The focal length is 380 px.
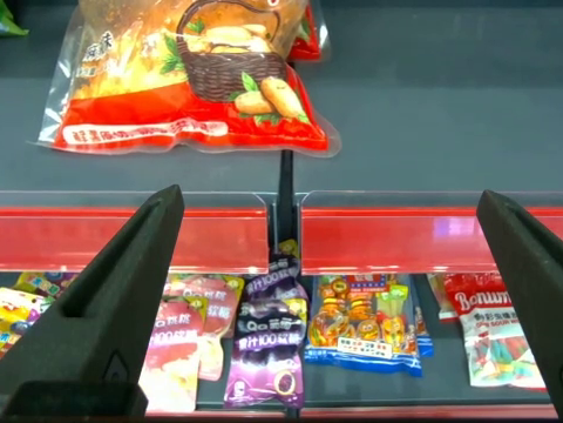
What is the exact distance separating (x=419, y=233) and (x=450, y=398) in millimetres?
418

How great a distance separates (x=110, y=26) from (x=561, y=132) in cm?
31.9

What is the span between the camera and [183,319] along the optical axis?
22.79 inches

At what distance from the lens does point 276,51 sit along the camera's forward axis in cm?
24.4

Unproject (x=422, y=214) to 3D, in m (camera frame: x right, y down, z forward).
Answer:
(0.080, 0.002, 0.210)

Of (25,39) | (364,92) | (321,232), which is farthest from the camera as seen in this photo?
(25,39)

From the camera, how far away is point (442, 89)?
0.30 m

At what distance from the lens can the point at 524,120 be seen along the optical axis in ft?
0.88

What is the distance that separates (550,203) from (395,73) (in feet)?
0.54

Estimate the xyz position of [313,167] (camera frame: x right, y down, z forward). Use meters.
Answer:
(0.021, -0.027, 0.239)

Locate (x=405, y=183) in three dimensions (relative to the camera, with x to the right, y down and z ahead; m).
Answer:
(0.075, -0.016, 0.226)

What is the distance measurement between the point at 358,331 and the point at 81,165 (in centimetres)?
43.5

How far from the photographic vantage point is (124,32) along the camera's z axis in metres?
0.25

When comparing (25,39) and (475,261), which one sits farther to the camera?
(25,39)

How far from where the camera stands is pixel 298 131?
0.809 ft

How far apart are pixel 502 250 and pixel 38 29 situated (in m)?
0.47

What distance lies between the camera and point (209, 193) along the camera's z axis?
0.23 metres

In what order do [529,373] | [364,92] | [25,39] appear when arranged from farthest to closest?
[529,373] → [25,39] → [364,92]

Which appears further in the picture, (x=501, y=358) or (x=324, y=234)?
(x=501, y=358)

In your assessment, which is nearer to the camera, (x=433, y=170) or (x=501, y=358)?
(x=433, y=170)

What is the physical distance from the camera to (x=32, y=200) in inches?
9.27

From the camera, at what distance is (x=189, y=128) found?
0.25 metres

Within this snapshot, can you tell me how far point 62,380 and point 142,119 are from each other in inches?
8.50
